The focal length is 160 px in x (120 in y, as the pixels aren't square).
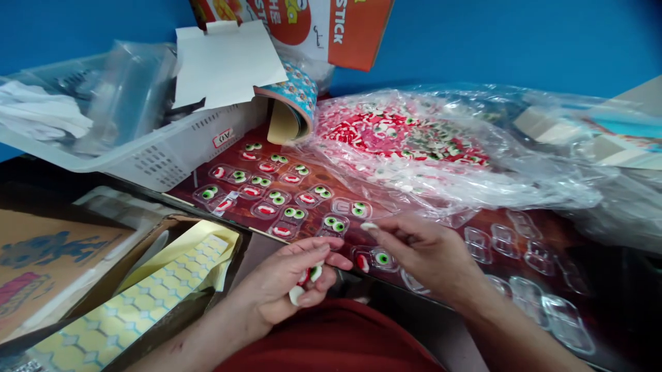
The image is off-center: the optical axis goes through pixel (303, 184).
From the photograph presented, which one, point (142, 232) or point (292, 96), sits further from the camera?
point (142, 232)

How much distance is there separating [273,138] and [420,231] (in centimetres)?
36.1

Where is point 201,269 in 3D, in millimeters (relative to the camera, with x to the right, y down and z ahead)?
(-272, 300, 434)

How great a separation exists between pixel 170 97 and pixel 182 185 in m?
0.213

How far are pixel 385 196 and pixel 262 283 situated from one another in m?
0.277

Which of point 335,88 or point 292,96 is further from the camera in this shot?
point 335,88

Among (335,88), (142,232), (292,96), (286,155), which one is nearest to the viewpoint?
(292,96)

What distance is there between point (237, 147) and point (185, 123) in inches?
6.12

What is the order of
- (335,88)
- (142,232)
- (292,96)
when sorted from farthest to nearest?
(142,232), (335,88), (292,96)

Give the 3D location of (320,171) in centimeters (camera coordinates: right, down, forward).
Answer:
(3.8, -3.8, 36.1)

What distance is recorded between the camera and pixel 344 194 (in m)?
0.333

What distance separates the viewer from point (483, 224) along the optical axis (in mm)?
332

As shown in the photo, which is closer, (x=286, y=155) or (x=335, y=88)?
(x=286, y=155)

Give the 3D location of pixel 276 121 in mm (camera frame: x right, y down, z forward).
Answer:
(-71, -222, 427)

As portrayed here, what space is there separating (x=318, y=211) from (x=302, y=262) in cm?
14.0

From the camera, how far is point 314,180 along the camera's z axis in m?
0.344

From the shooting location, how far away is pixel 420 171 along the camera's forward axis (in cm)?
34.3

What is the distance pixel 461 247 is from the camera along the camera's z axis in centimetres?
14.6

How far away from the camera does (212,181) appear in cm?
31.5

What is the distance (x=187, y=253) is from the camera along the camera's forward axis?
488 millimetres

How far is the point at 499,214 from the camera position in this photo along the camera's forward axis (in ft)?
1.144

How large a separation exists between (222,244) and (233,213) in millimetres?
267

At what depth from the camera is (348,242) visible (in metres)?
0.272
